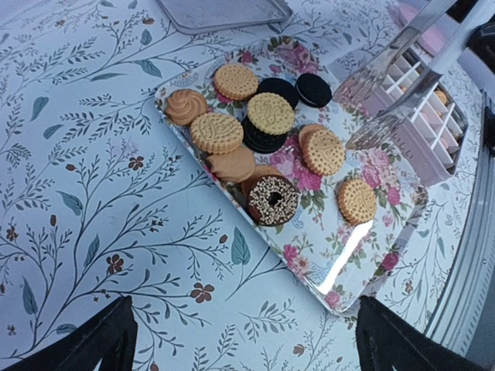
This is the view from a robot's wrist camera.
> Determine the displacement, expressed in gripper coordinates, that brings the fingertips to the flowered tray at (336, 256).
88 mm right; 83 mm down; 124 mm forward
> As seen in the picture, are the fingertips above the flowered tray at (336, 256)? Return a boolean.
false
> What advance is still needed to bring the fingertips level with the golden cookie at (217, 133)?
approximately 160 mm
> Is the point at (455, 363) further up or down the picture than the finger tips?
down
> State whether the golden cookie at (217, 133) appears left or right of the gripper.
left
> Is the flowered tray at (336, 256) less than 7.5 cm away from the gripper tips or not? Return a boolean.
false
